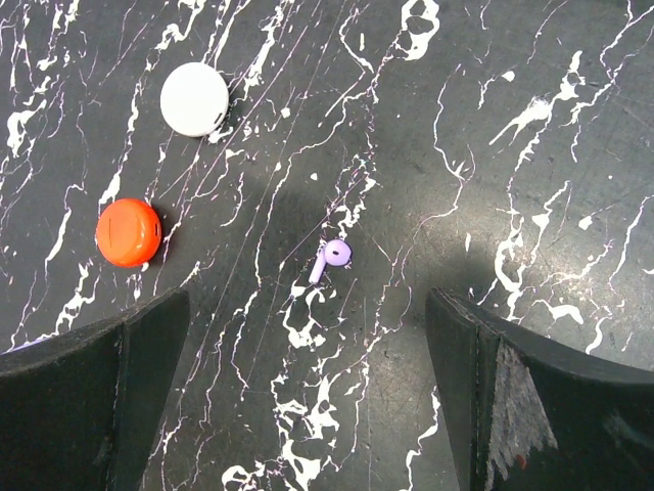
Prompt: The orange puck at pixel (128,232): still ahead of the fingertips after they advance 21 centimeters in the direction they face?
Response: No.

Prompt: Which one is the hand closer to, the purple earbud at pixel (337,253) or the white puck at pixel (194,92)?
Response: In the comparison of the purple earbud at pixel (337,253) and the white puck at pixel (194,92), the gripper's nearest is the purple earbud.

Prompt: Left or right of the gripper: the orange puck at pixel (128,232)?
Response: The side of the gripper that the orange puck at pixel (128,232) is on is the left.

